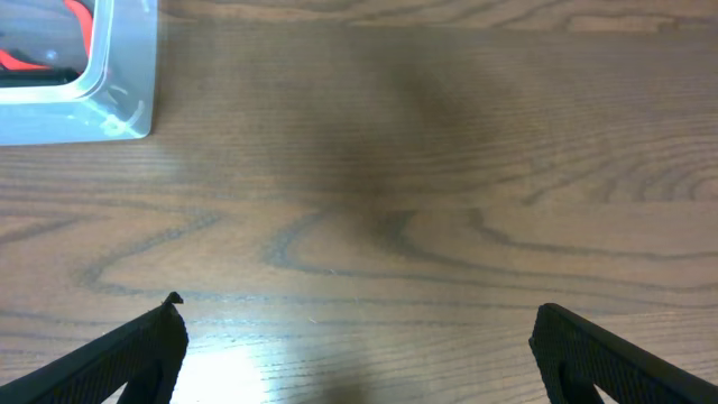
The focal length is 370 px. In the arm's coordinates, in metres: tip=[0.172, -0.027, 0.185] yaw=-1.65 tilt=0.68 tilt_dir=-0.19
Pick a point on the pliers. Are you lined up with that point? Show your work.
Pliers: pixel (20, 73)
Spot straight below the gripper: (332, 306)
Offset right in the image ≈ -0.256 m
Offset up in the image ≈ 0.178 m
Image right, in the arm's axes = (cos(yaw), sin(yaw)) = (cos(-1.65), sin(-1.65)) = (-0.079, -0.997)
Image up, in the arm's axes = (-sin(yaw), cos(yaw)) = (0.997, -0.079)
Move = offset right * image right + offset up * image up = -0.256 * (-0.079, -0.997) + 0.178 * (0.997, -0.079) = (0.198, 0.241) m
New position = tip + move = (0.172, -0.027) + (0.198, 0.241) = (0.370, 0.214) m
Distance to move = sqrt(0.198^2 + 0.241^2) = 0.312 m
Lined up (within 0.02 m)? 0.312 >= 0.02, so no
